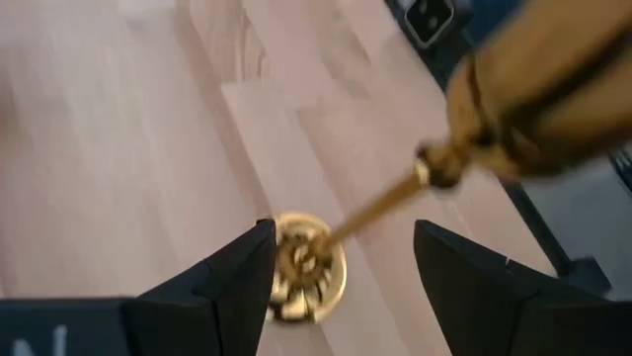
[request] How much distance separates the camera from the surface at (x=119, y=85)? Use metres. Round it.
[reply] roughly 0.21 metres
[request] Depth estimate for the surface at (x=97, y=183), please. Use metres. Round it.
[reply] roughly 0.19 metres
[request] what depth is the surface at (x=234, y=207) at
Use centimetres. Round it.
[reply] roughly 20 centimetres
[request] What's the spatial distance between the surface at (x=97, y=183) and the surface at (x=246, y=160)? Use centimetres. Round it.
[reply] roughly 9 centimetres
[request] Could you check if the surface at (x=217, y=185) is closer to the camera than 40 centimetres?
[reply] yes
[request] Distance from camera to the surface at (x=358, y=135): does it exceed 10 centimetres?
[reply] yes
